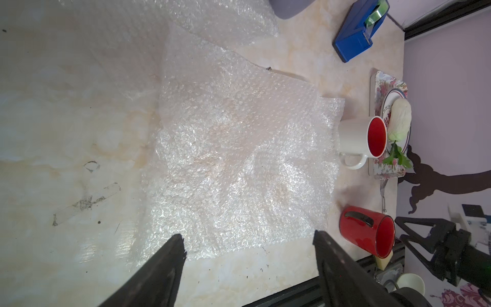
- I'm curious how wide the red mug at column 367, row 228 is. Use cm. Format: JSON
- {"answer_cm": 8.2}
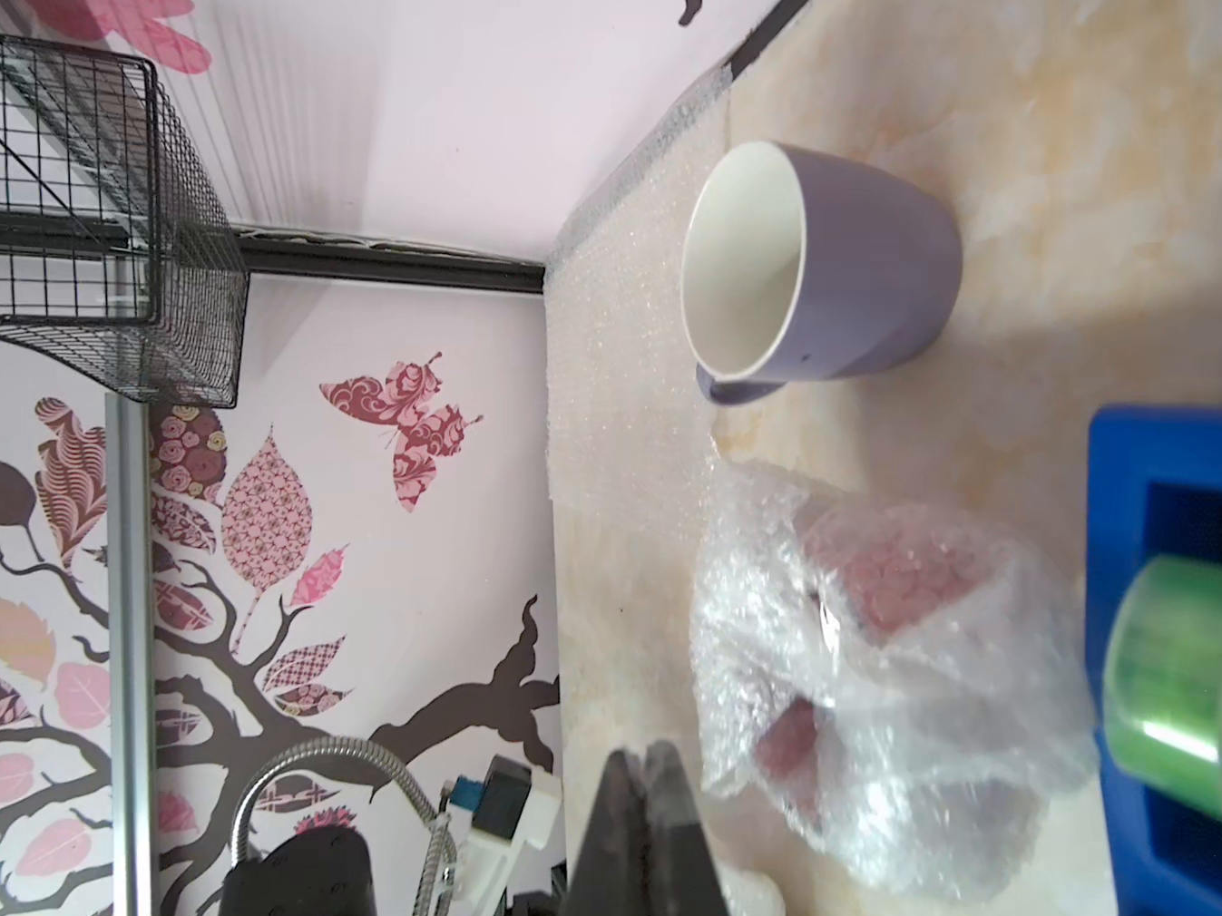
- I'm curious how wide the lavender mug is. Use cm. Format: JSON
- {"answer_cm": 11.4}
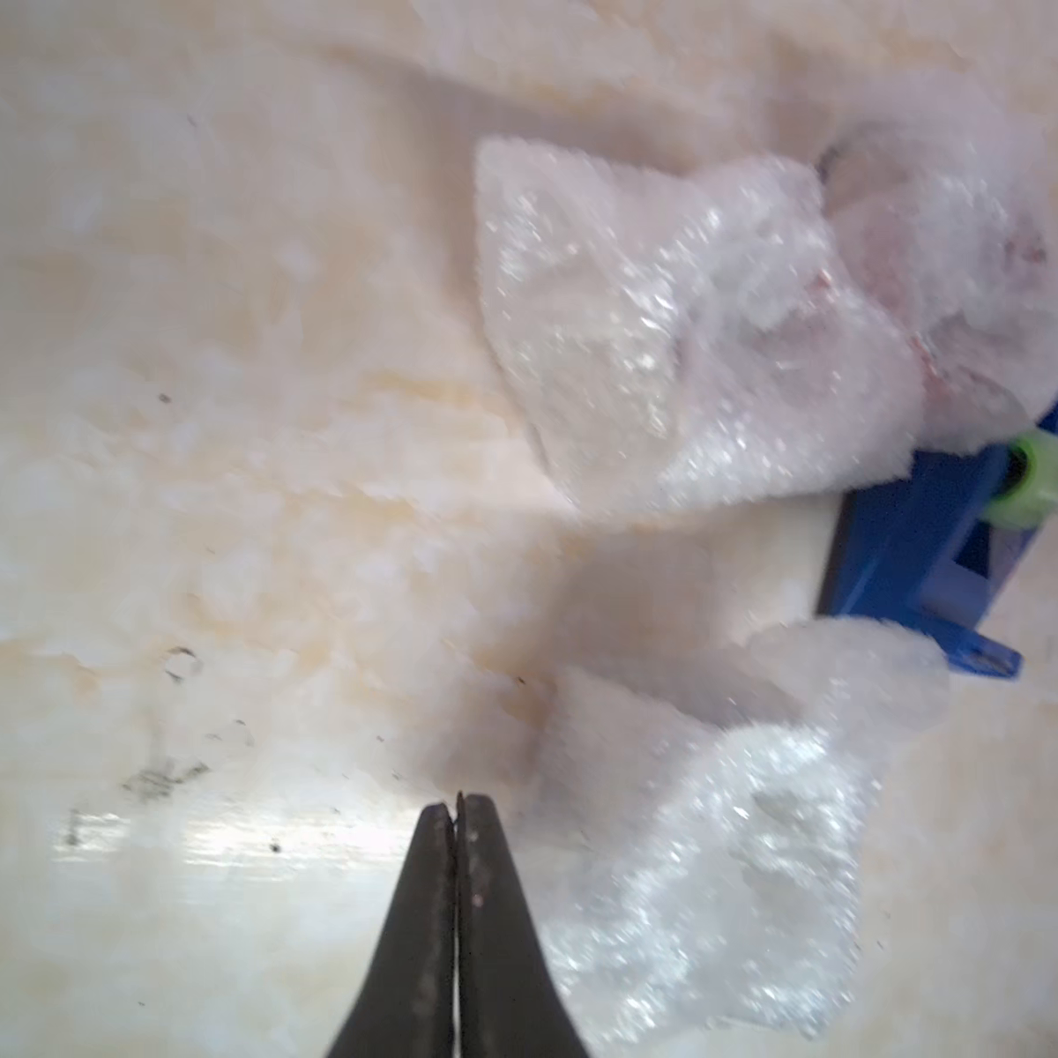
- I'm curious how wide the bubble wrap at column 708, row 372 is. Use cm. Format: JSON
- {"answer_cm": 14.2}
